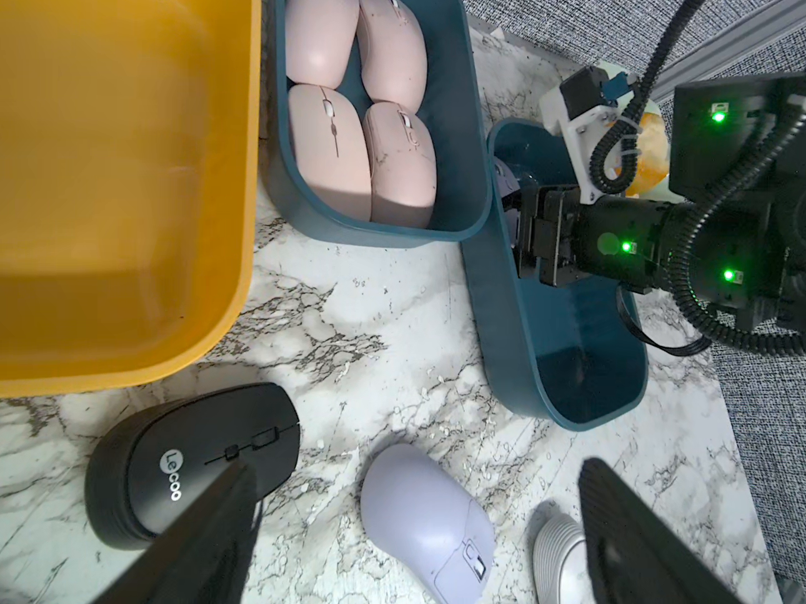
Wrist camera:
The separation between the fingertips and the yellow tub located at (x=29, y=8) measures 29.2 centimeters.
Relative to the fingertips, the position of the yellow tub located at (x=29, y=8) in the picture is higher.
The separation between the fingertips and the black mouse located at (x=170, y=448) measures 14.9 centimeters.
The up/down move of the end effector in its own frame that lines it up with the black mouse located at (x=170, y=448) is 7.6 centimeters down.
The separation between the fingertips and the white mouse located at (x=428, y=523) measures 18.6 centimeters.
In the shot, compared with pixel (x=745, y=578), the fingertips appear higher.
